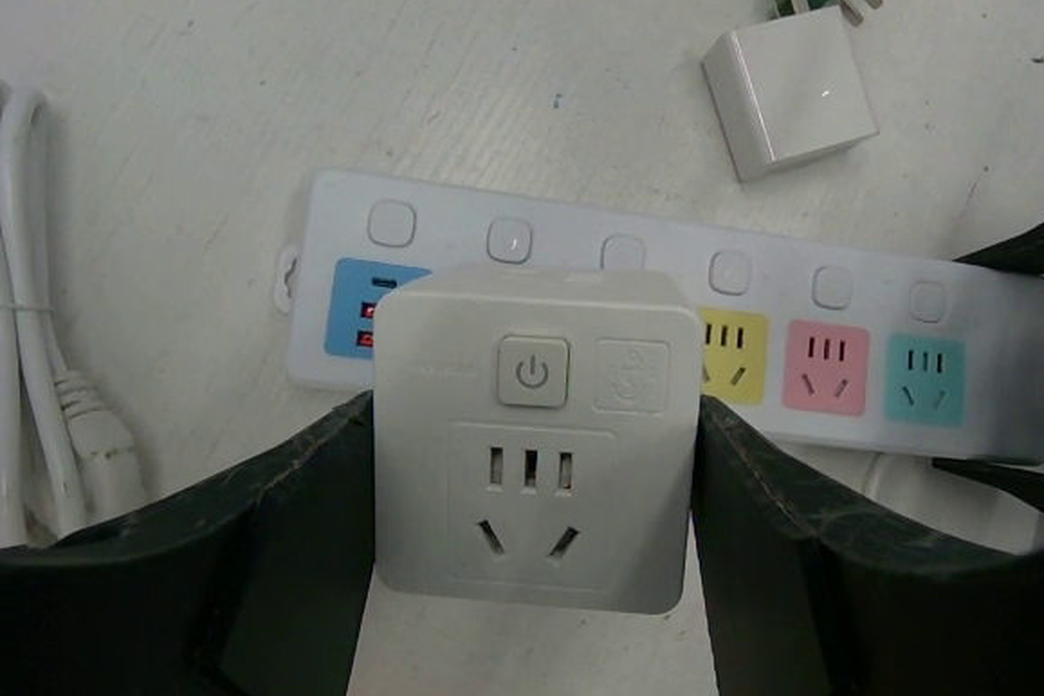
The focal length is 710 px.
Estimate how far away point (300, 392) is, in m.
0.27
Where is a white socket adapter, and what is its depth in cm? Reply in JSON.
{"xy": [538, 392], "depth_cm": 12.4}
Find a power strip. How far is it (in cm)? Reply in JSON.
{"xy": [839, 347], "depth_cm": 27.2}
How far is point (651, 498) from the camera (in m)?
0.12
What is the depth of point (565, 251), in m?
0.26
